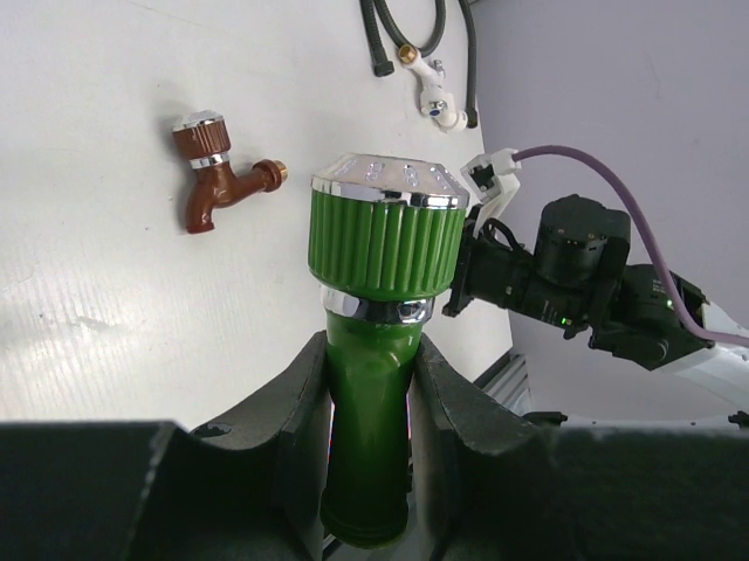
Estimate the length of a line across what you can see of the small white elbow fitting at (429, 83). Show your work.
True span ~ 14.2 cm
Endpoints: (410, 45), (452, 130)
Apparent span = sqrt((452 - 410)**2 + (130 - 45)**2) = 95 px
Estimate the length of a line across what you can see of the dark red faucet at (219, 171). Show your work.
True span ~ 7.0 cm
Endpoints: (185, 117), (238, 201)
Apparent span = sqrt((238 - 185)**2 + (201 - 117)**2) = 99 px
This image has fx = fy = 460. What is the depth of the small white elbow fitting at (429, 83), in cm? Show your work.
Distance = focal length * true span / apparent span = 460 * 14.2 / 95 = 68.8 cm
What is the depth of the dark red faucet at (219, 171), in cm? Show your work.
Distance = focal length * true span / apparent span = 460 * 7.0 / 99 = 32.5 cm
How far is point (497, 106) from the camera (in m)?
0.893
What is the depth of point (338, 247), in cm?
10.0
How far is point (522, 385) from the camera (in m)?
0.938
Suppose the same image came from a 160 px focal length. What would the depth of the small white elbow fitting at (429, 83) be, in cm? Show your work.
Distance = focal length * true span / apparent span = 160 * 14.2 / 95 = 23.9 cm
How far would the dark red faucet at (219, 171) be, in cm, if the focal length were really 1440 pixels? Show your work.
Distance = focal length * true span / apparent span = 1440 * 7.0 / 99 = 101.8 cm
